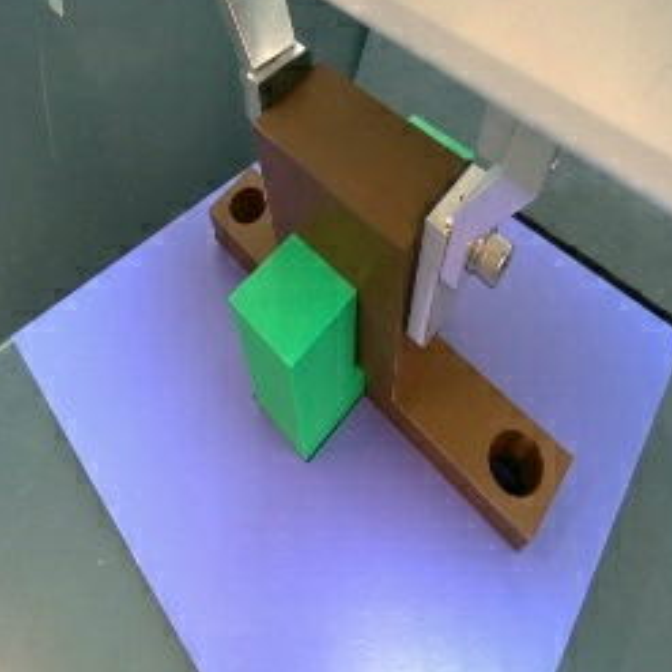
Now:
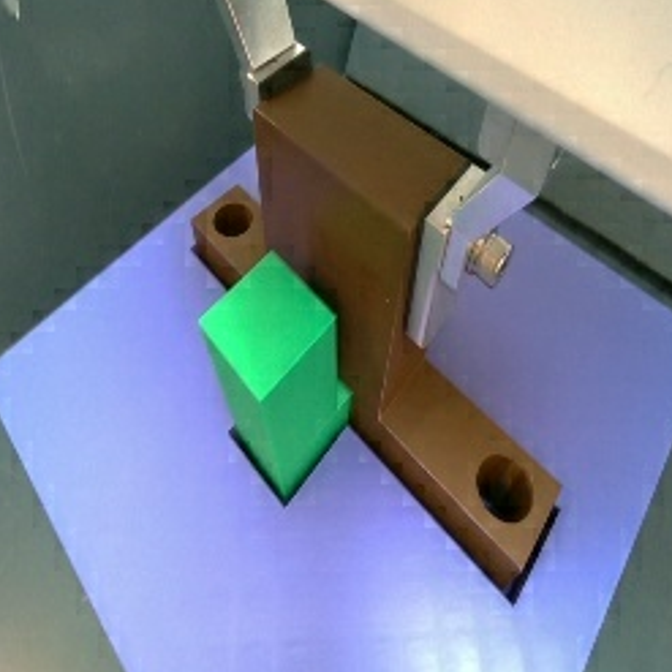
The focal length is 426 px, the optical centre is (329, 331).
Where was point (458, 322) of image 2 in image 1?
[459, 318]
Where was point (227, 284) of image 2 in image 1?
[247, 268]
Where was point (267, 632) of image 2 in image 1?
[287, 578]
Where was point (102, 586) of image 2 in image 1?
[131, 532]
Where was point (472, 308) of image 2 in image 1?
[472, 307]
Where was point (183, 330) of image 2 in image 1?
[206, 310]
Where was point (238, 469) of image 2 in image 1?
[259, 435]
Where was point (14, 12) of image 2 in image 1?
[58, 9]
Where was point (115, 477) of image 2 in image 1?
[143, 437]
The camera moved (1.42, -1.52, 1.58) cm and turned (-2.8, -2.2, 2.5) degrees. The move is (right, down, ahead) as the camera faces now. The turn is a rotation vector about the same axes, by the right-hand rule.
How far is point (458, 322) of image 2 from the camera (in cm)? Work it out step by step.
In image 1: (459, 318)
Lens distortion: small
Without the rotation = (459, 318) rotated by (2.8, 2.2, -2.5) degrees = (476, 291)
Shift in y = 291 - 322 = -31 px
Pixels from centre = 291 - 331 = -40 px
Depth = (focal length · move down - pixels from centre · move ahead) / shift = (426 · (-1.52) - (-40) · 1.58) / (-31) = (-647.52 - (-63.2)) / (-31) = -584.32 / (-31) = 18.8 cm
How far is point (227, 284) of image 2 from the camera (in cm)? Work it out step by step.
In image 1: (247, 268)
Lens distortion: small, but non-square pixels can throw off triangulation
Depth ≈ 21.1 cm
